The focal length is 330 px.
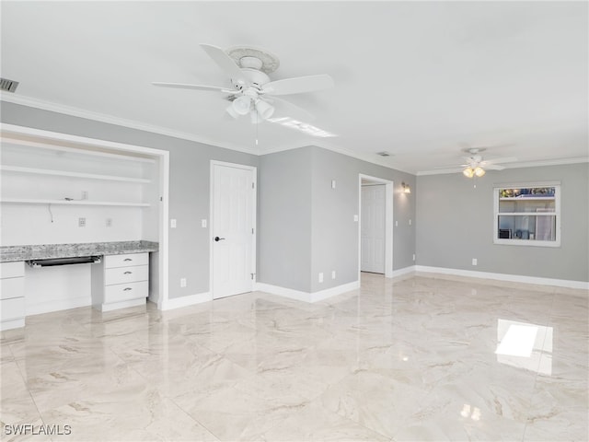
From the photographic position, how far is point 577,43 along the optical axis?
7.13ft

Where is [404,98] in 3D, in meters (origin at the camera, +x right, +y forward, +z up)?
(1.05, 3.16, 1.17)

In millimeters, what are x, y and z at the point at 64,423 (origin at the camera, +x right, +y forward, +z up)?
(-1408, 2037, -1239)

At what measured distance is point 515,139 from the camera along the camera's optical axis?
15.5 feet

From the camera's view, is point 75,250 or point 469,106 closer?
point 469,106

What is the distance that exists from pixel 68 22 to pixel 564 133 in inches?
217

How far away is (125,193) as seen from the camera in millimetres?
4918

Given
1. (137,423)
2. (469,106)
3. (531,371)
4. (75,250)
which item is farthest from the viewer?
(75,250)

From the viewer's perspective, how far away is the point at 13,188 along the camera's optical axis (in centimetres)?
396

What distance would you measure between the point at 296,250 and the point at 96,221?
2.87 meters

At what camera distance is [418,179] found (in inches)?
313

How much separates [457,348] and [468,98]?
2.41m

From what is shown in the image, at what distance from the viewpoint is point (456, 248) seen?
740cm

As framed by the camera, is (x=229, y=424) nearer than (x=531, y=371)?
Yes

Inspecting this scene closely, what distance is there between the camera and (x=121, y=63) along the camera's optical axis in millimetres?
2516

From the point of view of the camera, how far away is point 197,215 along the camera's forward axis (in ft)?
15.7

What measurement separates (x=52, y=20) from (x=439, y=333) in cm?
424

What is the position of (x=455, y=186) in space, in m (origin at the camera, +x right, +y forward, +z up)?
(3.59, 7.42, 0.77)

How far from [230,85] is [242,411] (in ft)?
8.29

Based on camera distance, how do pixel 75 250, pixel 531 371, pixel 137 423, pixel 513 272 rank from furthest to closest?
pixel 513 272
pixel 75 250
pixel 531 371
pixel 137 423

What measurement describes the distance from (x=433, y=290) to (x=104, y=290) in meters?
5.10

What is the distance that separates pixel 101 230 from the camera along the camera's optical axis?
4.69 m

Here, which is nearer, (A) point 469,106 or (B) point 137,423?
(B) point 137,423
